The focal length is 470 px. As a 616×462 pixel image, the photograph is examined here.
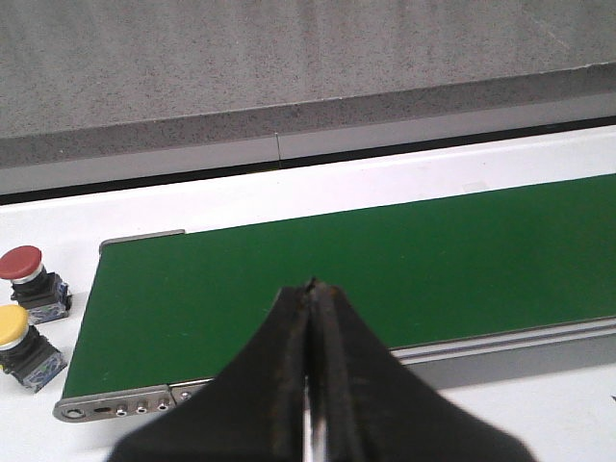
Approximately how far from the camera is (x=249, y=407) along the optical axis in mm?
67

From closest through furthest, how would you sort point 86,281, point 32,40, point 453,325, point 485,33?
point 453,325 → point 86,281 → point 485,33 → point 32,40

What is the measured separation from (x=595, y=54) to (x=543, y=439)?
458 millimetres

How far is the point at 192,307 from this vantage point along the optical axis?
1.242 feet

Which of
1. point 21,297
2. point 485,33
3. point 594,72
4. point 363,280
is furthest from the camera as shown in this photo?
point 485,33

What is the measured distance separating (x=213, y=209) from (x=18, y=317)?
0.236 m

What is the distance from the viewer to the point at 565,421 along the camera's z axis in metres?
0.358

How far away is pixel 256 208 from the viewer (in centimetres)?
56.0

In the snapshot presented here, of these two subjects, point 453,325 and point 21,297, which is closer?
point 453,325

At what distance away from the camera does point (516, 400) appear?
373 mm

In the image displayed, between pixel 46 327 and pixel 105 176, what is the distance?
0.209 m

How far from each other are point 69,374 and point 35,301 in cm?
12.9

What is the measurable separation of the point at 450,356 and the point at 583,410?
11.6cm

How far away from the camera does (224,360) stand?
0.342 metres

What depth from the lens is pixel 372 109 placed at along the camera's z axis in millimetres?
564

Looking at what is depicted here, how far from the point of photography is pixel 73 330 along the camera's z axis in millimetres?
452

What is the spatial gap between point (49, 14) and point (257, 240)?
2.118 feet

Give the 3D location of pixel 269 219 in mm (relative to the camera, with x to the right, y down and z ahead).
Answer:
(-45, 12, 543)

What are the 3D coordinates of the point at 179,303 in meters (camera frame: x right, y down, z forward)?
(-0.105, 0.076, 0.382)

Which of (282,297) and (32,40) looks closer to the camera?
(282,297)

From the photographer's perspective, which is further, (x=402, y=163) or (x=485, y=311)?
(x=402, y=163)

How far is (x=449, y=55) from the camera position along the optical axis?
0.601 m

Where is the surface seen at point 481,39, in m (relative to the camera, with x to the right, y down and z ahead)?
(0.228, -0.224, 0.626)
